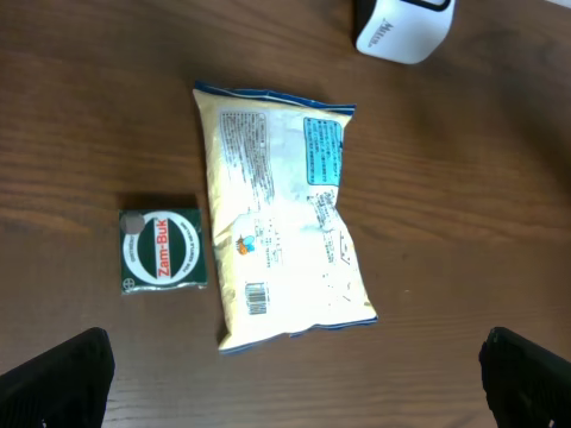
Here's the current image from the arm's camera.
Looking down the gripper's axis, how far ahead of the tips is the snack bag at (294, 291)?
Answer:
about 17.7cm
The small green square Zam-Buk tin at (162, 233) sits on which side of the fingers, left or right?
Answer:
left
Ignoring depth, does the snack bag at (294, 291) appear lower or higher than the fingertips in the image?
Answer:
higher
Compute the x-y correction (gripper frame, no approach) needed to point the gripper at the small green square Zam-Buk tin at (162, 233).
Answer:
left 10.0cm, then down 7.1cm
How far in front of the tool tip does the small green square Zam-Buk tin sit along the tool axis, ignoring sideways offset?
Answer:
about 18.8cm
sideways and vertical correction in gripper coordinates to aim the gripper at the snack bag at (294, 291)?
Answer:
right 0.1cm, then down 11.7cm
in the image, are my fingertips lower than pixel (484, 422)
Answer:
no
